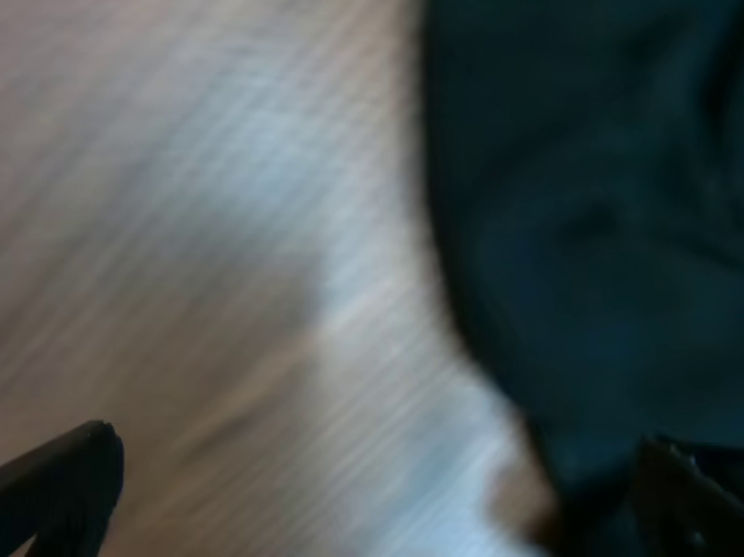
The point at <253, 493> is 0.000 m above the table.
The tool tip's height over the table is 0.099 m.
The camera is 0.192 m above the table.
